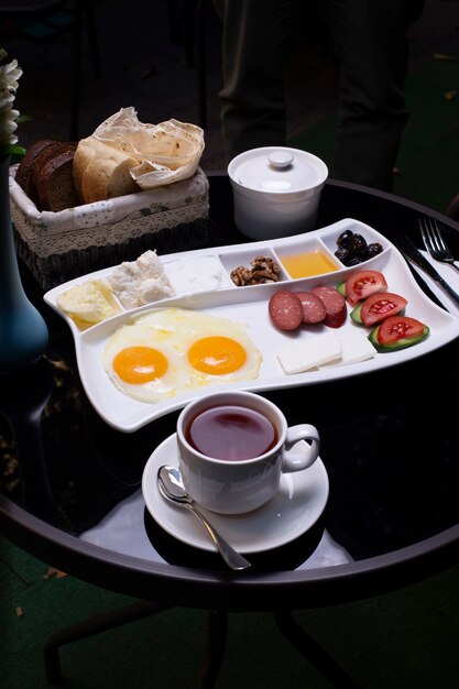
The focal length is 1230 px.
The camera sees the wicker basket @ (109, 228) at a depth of 122cm.
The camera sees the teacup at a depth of 92cm.
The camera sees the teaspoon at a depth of 93cm.
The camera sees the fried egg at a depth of 110cm.
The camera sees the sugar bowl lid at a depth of 132cm.
